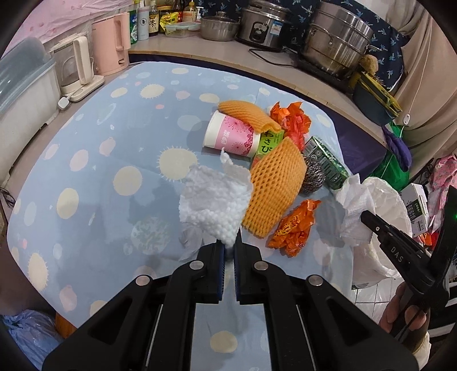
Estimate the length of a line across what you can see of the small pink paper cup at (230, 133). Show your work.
Real size ~ 8.2 cm
Edge pixels: (207, 127), (259, 141)
Apparent size = sqrt((259 - 207)**2 + (141 - 127)**2) = 54 px
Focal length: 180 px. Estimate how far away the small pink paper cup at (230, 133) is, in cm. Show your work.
Depth = focal length * real size / apparent size = 180 * 8.2 / 54 = 27.3 cm
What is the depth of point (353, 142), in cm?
61.3
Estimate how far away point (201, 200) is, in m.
0.114
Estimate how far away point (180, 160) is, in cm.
26.9
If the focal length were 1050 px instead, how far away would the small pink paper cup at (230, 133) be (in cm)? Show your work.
Depth = focal length * real size / apparent size = 1050 * 8.2 / 54 = 159.4 cm
